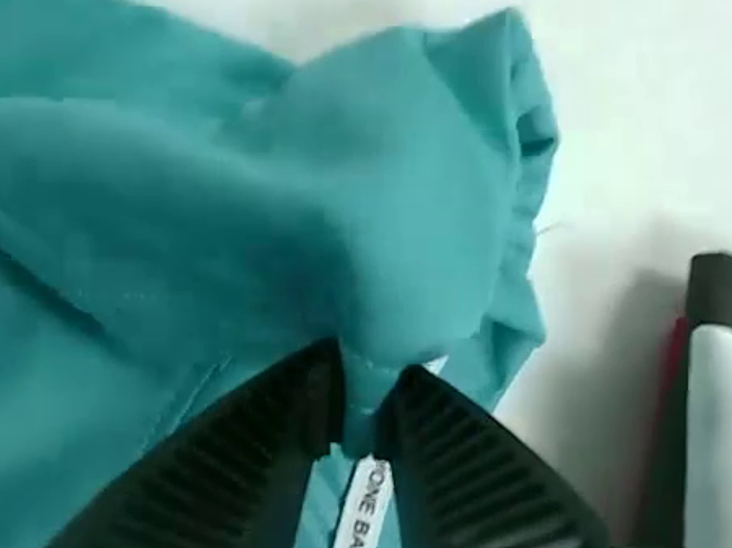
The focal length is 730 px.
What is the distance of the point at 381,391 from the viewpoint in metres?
0.134

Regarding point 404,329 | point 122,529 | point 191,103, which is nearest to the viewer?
point 122,529

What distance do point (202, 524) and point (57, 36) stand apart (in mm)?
127

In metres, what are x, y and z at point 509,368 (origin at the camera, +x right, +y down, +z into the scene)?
(0.034, 0.023, 0.175)

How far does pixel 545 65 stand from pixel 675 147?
0.041 meters

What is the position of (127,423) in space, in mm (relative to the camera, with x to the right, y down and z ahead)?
(-52, 33, 164)

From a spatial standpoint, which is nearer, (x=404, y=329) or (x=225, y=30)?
(x=404, y=329)

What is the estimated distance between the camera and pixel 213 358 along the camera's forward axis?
0.164 m

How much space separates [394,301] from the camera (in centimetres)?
13.5

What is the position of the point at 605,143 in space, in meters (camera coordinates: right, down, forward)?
(0.064, -0.034, 0.192)

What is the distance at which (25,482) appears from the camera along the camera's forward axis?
6.28 inches

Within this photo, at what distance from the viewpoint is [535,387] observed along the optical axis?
181 millimetres

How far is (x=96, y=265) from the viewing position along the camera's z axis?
0.161 metres

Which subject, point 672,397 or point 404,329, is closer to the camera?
point 404,329

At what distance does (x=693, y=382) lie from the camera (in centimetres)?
15.7

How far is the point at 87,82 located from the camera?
6.62 inches

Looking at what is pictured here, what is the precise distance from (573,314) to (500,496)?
98 millimetres

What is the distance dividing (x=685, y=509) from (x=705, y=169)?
0.295 ft

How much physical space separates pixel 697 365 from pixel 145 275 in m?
0.120

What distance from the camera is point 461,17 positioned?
0.192 meters

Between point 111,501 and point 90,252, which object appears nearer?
point 111,501

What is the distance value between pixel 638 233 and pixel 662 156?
0.074 ft

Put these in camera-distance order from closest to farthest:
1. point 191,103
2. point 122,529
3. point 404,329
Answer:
1. point 122,529
2. point 404,329
3. point 191,103
